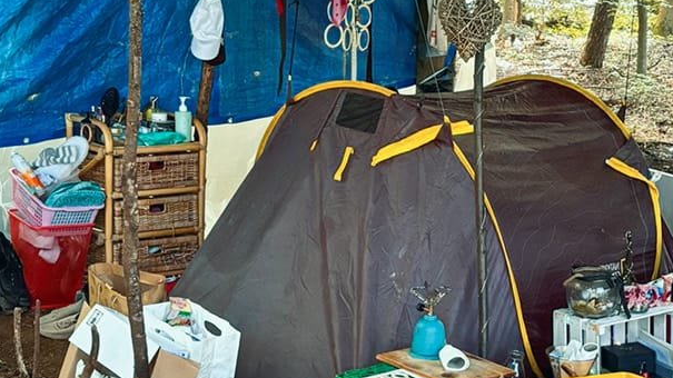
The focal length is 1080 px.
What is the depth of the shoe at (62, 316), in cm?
536.3
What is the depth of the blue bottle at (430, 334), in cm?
422.7
